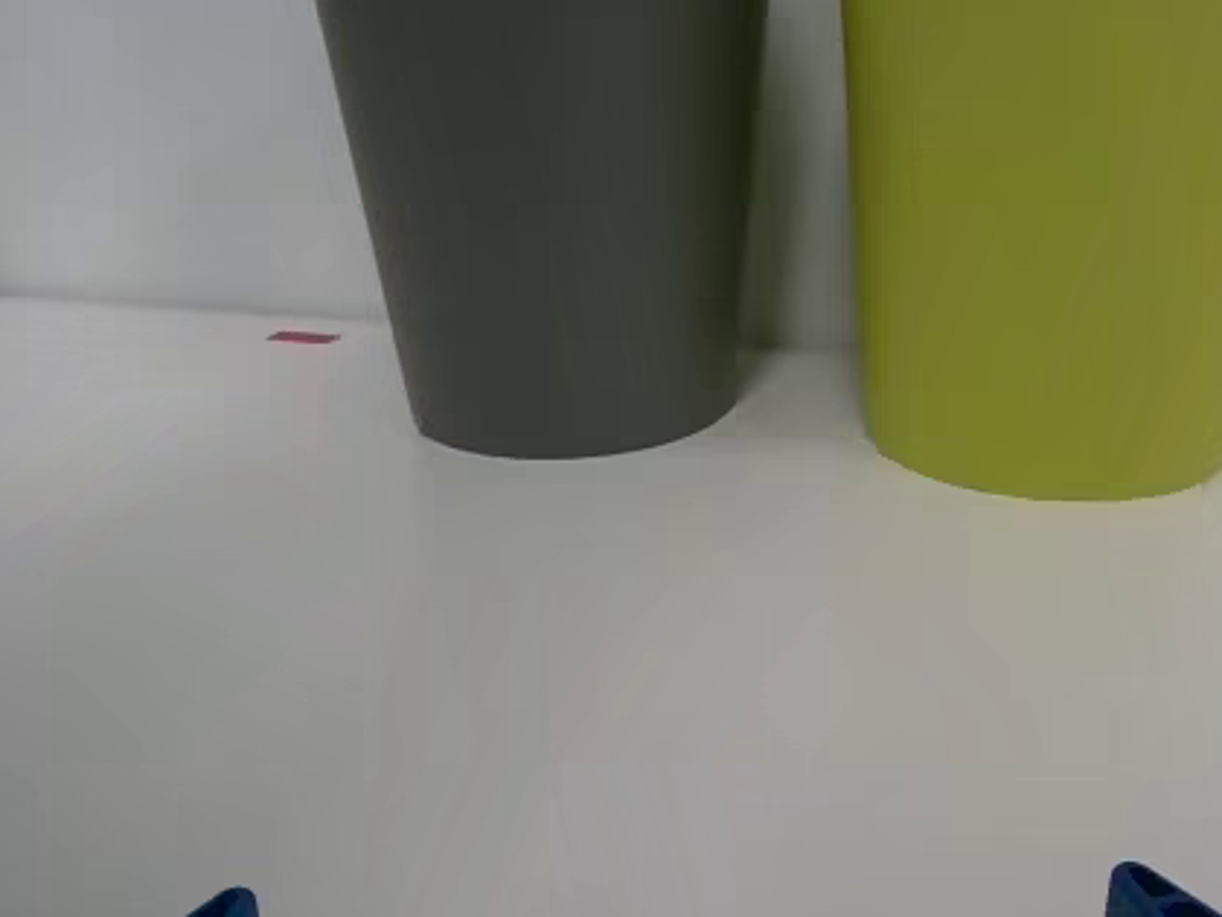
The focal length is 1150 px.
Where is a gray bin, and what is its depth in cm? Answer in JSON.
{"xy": [545, 138], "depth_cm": 43.1}
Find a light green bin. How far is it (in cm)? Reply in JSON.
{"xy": [1080, 138], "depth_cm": 37.9}
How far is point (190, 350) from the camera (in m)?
0.67
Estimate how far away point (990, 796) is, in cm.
28.8
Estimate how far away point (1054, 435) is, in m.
0.43
